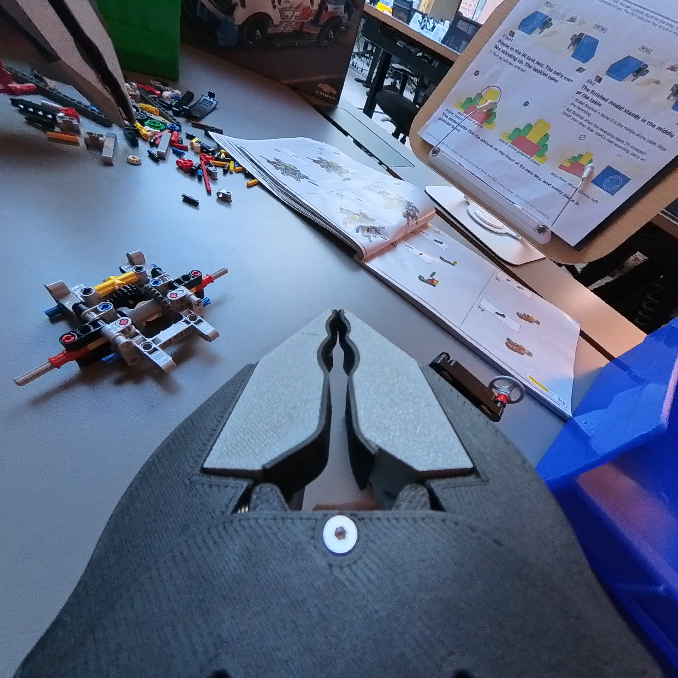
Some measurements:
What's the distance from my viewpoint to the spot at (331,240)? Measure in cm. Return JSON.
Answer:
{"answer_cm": 33.2}
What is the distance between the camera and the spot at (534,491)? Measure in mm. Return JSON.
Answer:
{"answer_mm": 60}
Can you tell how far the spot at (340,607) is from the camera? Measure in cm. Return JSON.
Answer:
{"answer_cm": 4.2}
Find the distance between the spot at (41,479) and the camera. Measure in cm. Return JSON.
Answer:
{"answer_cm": 13.3}
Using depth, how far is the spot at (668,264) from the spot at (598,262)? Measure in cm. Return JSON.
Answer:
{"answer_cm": 48.9}
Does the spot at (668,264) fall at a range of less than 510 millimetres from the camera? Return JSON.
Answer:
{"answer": false}
